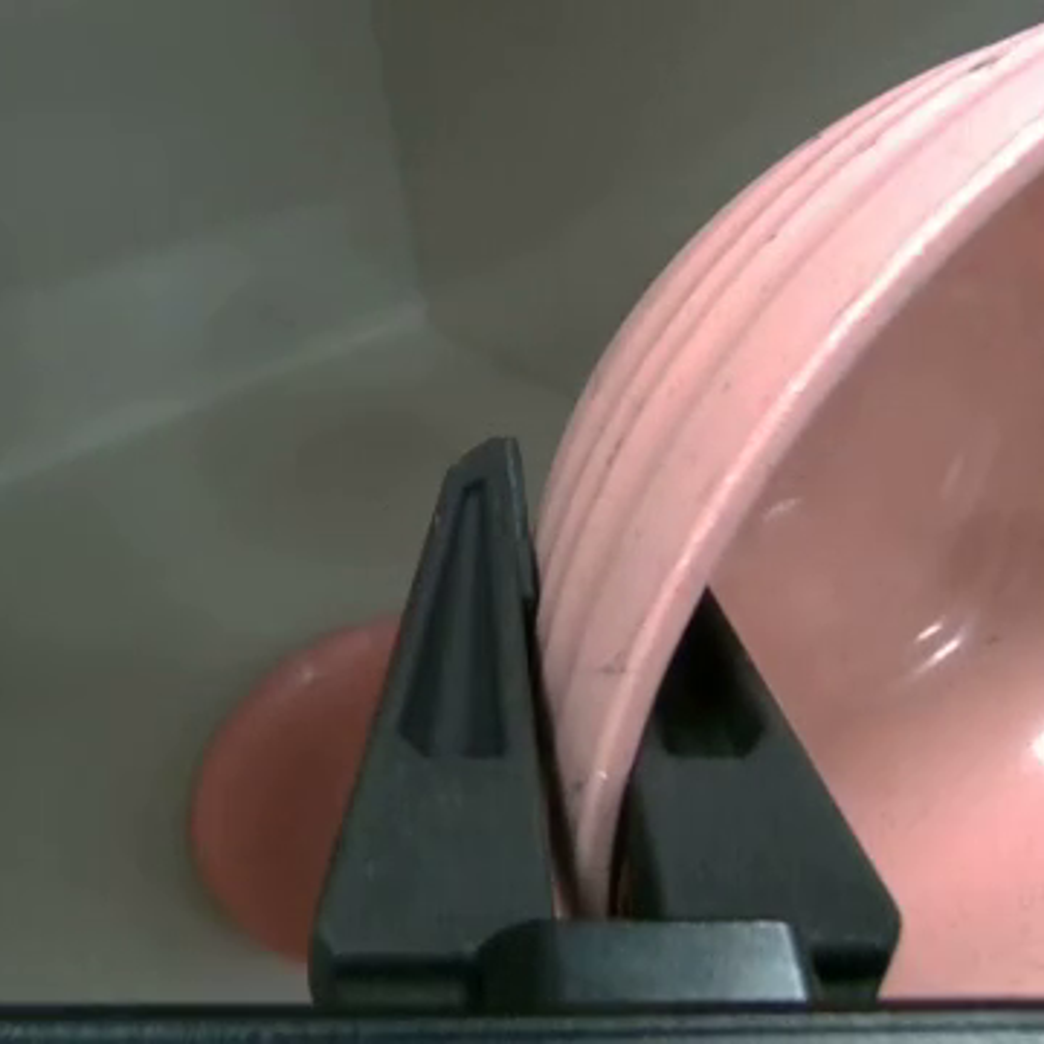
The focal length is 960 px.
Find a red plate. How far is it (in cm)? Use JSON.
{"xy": [291, 827], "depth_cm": 34.4}
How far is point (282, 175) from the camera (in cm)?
59.0
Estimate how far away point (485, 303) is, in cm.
63.5
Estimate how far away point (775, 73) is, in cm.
39.5
